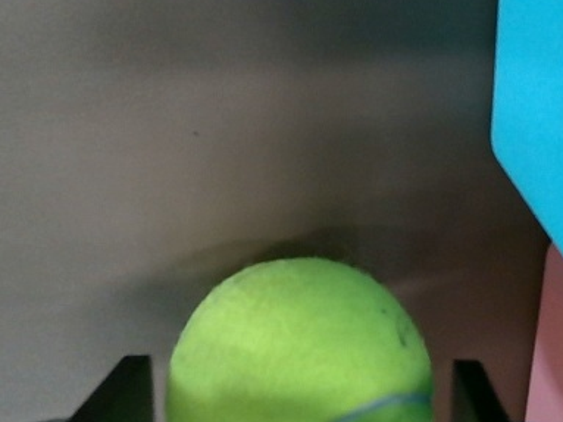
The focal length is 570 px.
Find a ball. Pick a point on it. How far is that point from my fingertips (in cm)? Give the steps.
Where the fingertips would meet: at (307, 377), depth ≈ 16.4 cm
Ball: at (300, 399), depth ≈ 12.0 cm
Forward = object depth - fingertip depth = 12.0 - 16.4 = -4.4 cm
Right of the fingertips ≈ 0.2 cm
Down from the fingertips ≈ -1.1 cm
Total distance = √(forward² + right² + down²) = √((-4.4)² + 0.2² + (-1.1)²) = 4.5 cm
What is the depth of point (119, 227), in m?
0.146
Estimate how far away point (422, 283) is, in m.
0.176
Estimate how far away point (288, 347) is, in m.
0.124
